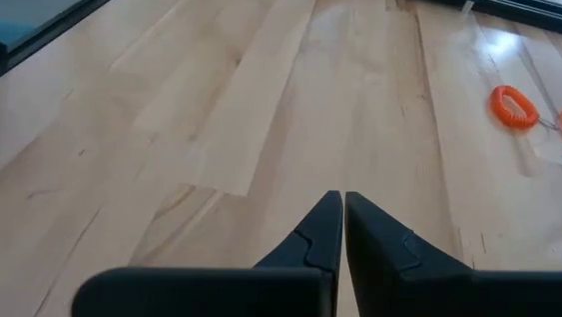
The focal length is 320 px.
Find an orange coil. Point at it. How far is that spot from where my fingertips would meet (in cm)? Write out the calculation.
Where the fingertips would meet: pixel (348, 203), depth ~ 10.9 cm
Orange coil: pixel (517, 121), depth ~ 30.6 cm
Ahead = object depth - fingertip depth = 30.6 - 10.9 = 19.7 cm
Right of the fingertips ~ 18.1 cm
Down from the fingertips ~ -4.4 cm
Distance = sqrt(ahead**2 + right**2 + down**2) = sqrt(19.7**2 + 18.1**2 + (-4.4)**2) = 27.1 cm
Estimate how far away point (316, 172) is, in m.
0.227
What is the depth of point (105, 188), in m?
0.189
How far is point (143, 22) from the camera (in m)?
0.307
